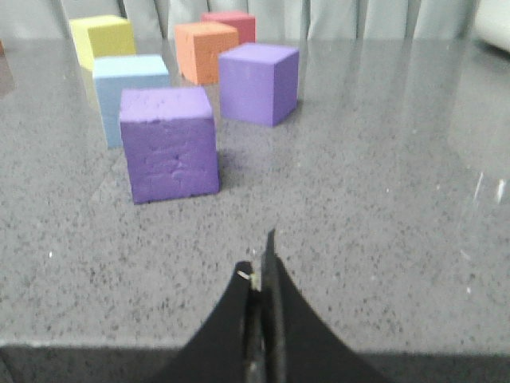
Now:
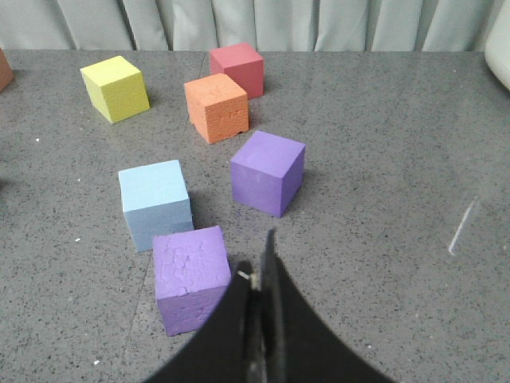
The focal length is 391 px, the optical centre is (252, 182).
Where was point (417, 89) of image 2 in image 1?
[412, 56]
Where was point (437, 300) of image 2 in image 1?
[460, 177]
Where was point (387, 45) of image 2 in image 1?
[378, 31]
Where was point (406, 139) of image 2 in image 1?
[405, 81]
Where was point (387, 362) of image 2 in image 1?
[407, 221]
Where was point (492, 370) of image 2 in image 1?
out of view
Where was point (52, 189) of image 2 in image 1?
[23, 110]
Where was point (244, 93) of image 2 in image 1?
[235, 31]
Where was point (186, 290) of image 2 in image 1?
[157, 117]
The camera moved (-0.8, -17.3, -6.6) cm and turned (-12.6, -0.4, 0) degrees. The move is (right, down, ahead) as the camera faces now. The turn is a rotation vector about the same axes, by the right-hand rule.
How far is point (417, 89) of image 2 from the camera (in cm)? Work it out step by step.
In image 1: (412, 56)
Lens distortion: small
With the camera's turn undone = (412, 56) rotated by (12.6, 0.4, 0) degrees = (432, -49)
Disparity in y = -49 - 89 = -138 px
Pixels from centre = -49 - 182 = -231 px
Depth = (focal length * move down - pixels from centre * move ahead) / disparity = (391 * (-17.3) - (-231) * (-6.6)) / (-138) = (-6764.3 - 1524.6) / (-138) = -8288.9 / (-138) = 60.1 cm
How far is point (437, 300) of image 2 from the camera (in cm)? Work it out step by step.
In image 1: (460, 177)
Lens distortion: small
With the camera's turn undone = (460, 177) rotated by (12.6, 0.4, 0) degrees = (469, 89)
Disparity in y = 89 - 300 = -211 px
Pixels from centre = 89 - 182 = -93 px
Depth = (focal length * move down - pixels from centre * move ahead) / disparity = (391 * (-17.3) - (-93) * (-6.6)) / (-211) = (-6764.3 - 613.8) / (-211) = -7378.1 / (-211) = 35.0 cm
